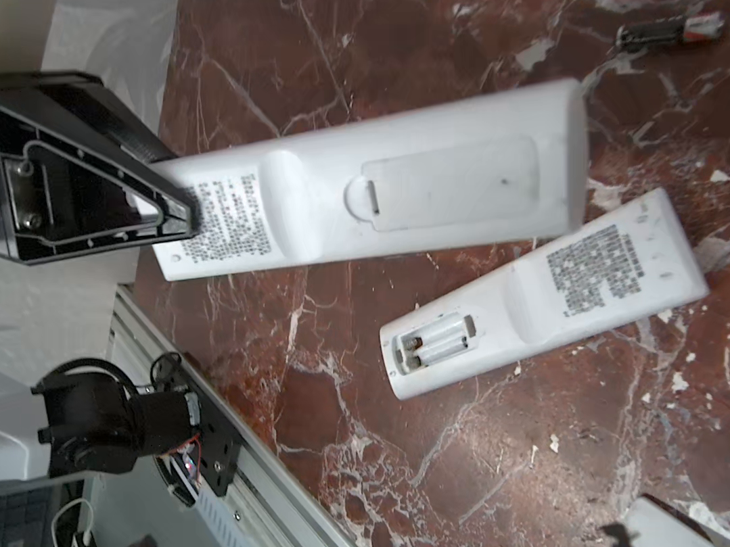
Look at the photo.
The scene depth at the spot at pixel x=722, y=116 is 203 millimetres.
Relative to the camera, the spot at pixel x=392, y=137 sits at a depth of 163 millimetres.
The estimated depth of the spot at pixel x=289, y=213 from the camera is 181 millimetres.
Taking depth into account, the spot at pixel x=392, y=137 and the spot at pixel x=289, y=213 are 49 millimetres apart.
The real-world distance between the spot at pixel x=70, y=336 and the spot at pixel x=383, y=297 is approximately 621 millimetres.
